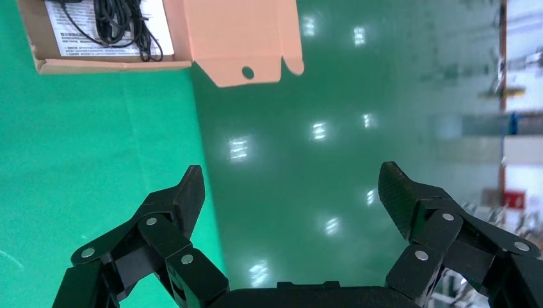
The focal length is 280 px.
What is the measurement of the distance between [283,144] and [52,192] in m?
0.392

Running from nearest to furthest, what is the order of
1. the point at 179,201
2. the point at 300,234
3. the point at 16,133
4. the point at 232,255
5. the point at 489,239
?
the point at 489,239 < the point at 179,201 < the point at 16,133 < the point at 232,255 < the point at 300,234

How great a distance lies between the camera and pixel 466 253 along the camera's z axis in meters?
0.096

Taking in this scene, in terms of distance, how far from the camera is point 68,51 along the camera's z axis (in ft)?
1.093

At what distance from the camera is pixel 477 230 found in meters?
0.097

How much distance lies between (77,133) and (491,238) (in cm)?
40.5

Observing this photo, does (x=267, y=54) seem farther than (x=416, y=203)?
Yes

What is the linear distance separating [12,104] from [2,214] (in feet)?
0.392

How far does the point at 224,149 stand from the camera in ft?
1.604

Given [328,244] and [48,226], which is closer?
[48,226]

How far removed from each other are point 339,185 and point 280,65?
344mm

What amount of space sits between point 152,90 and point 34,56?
5.21 inches

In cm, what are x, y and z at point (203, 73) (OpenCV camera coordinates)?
(-11.5, -13.8, 46.2)

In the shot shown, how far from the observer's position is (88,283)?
7.5cm

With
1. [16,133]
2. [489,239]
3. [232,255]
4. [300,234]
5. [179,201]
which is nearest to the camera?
[489,239]

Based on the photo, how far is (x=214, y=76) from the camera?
0.467m

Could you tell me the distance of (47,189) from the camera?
32.2 centimetres

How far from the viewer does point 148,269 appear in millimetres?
102

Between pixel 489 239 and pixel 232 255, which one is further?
pixel 232 255

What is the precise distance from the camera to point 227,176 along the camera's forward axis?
493 mm

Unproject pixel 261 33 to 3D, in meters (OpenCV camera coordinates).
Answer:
(-0.023, -0.238, 0.536)

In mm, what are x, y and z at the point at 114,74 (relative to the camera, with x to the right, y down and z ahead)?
(-211, -110, 369)

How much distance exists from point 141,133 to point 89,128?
0.063 metres
